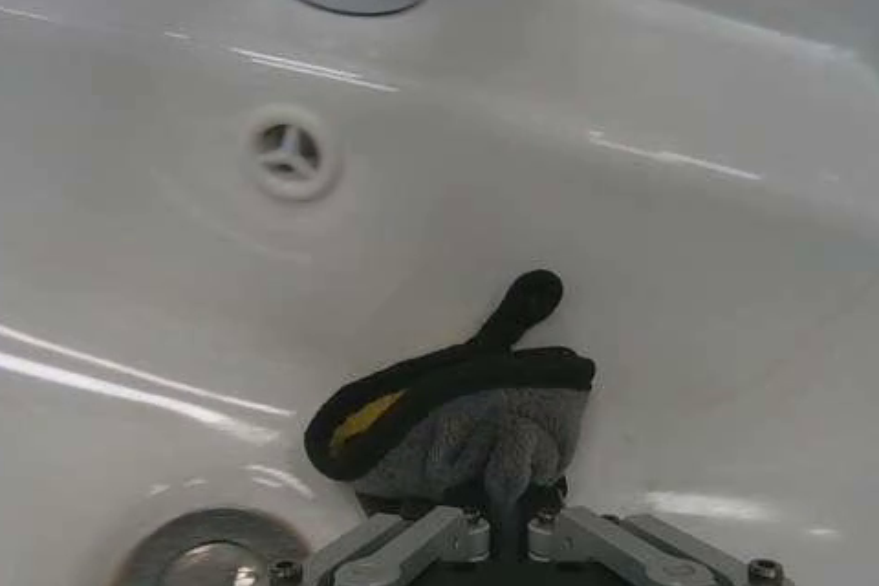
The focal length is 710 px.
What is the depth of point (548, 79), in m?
0.211
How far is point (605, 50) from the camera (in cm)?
23.0
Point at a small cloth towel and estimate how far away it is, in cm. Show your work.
Position in the image: (469, 425)
Endpoints: (362, 497), (584, 359)
Apparent size = sqrt((584 - 362)^2 + (497 - 359)^2) = 261 px
Physical size ≈ 7.7 cm
Depth = focal length * physical size / apparent size = 710 * 7.7 / 261 = 20.9 cm
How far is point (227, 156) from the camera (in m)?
0.209
